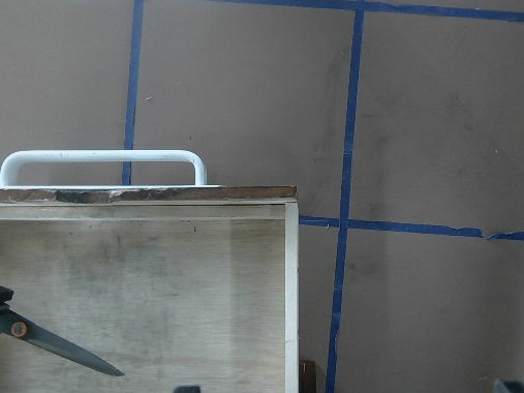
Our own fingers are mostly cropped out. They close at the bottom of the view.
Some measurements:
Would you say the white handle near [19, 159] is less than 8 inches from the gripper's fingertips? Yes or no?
no

